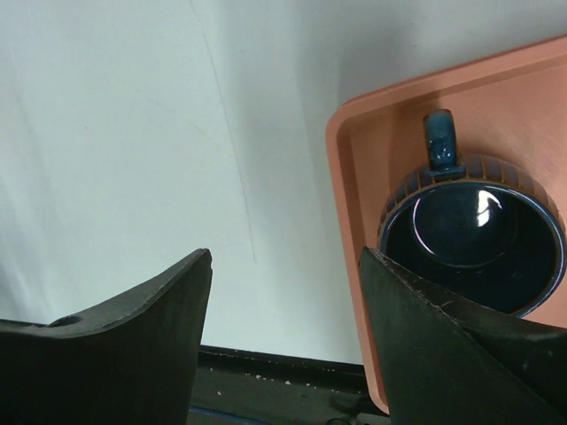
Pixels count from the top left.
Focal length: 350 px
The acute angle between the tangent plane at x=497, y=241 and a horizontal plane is 29 degrees.
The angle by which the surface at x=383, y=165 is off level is 5 degrees.
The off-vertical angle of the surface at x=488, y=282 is 5 degrees.
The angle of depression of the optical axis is 61 degrees.
